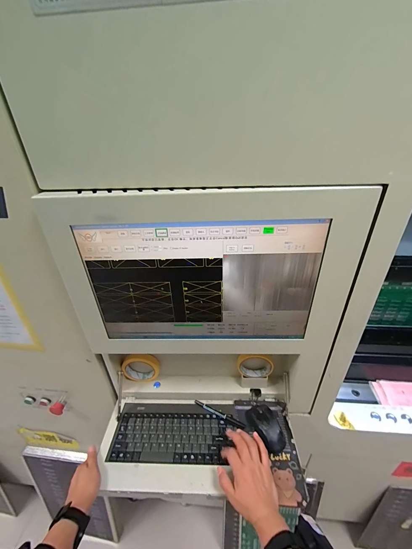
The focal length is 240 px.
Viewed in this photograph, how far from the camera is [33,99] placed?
0.349 m

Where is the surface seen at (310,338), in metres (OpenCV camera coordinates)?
(0.212, 0.130, 0.494)

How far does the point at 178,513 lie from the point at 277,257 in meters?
1.267

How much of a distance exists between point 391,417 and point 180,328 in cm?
64.2

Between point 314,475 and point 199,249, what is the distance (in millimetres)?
884

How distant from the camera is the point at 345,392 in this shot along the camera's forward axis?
2.790ft

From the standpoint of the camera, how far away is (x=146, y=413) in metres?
0.619

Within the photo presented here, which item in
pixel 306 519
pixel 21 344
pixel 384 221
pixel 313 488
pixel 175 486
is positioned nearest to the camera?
pixel 384 221

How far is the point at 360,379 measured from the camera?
898 millimetres

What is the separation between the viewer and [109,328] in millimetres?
506

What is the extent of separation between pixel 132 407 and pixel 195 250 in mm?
481

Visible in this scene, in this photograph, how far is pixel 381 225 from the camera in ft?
1.207

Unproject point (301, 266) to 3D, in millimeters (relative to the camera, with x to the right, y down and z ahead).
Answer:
(162, -14, 414)

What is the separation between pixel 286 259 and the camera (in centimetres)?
40.9

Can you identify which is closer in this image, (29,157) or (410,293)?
(29,157)

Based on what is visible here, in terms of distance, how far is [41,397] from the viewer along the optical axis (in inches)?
27.10

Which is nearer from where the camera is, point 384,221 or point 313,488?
point 384,221

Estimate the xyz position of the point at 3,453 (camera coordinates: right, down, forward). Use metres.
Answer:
(-0.775, 0.685, 0.934)

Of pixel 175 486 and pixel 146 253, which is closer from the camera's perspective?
pixel 146 253

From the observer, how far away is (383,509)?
0.838 metres

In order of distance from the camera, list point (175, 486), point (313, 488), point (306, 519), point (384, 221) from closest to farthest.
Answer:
point (384, 221)
point (306, 519)
point (175, 486)
point (313, 488)

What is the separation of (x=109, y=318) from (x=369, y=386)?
36.19 inches

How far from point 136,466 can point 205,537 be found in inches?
31.93
